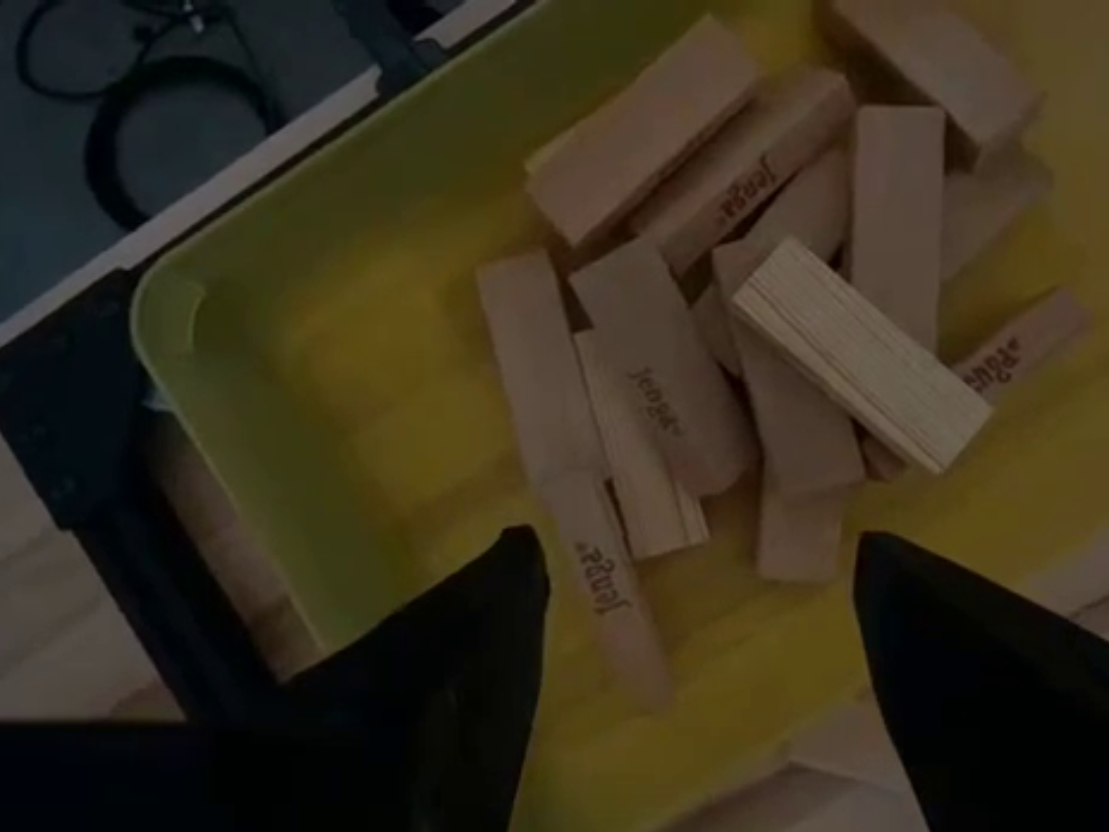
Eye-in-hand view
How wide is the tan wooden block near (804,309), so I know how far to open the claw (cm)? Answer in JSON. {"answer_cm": 2.5}
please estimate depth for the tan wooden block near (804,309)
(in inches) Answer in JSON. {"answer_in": 8.1}
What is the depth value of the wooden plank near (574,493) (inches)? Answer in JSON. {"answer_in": 8.7}
